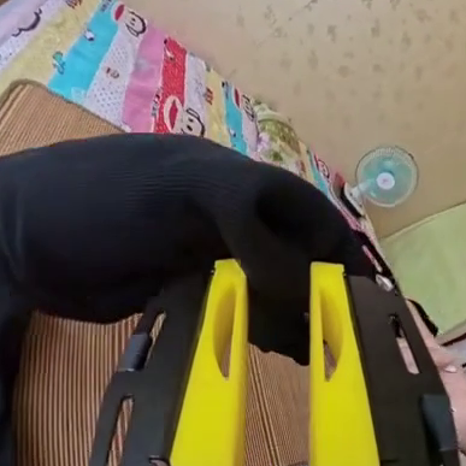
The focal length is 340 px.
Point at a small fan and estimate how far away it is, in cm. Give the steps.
Location: (385, 175)
Endpoints: (358, 167), (413, 188)
Size in pixels = sqrt((413 - 358)**2 + (188 - 167)**2) = 59 px
Physical size ~ 34.5 cm
Distance from the camera = focal length * physical size / size in pixels = 340 * 34.5 / 59 = 198.8 cm
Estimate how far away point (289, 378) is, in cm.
89.6
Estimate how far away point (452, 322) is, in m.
2.409
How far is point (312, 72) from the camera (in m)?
1.543
